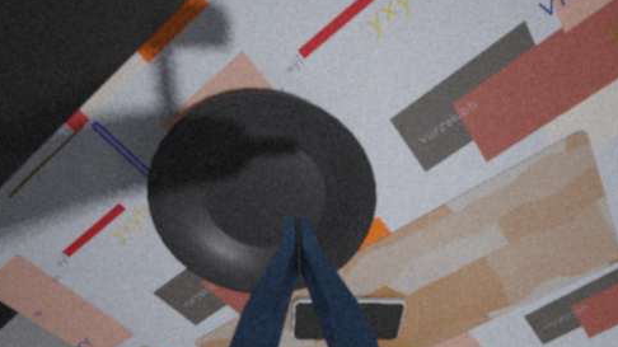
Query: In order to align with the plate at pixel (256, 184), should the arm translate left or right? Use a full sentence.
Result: From the hand's current position, the plate at pixel (256, 184) is to the left.
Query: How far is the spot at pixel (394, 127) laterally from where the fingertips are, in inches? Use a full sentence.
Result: The arm's lateral step to align the jaws with the spot at pixel (394, 127) is 4.1 in to the right.
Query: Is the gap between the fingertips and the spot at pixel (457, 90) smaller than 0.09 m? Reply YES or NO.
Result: NO.
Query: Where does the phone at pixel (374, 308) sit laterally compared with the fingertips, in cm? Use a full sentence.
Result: Laterally, the phone at pixel (374, 308) lies away from the gripper tips by 10.3 cm to the right.
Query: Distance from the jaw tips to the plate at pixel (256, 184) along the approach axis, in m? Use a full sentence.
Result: For the fingertips to be even with the plate at pixel (256, 184), the arm must advance 0.140 m.
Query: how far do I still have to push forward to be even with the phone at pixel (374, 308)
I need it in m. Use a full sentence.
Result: Projected onto the approach axis, the distance from the fingertips to the phone at pixel (374, 308) comes to 0.134 m.
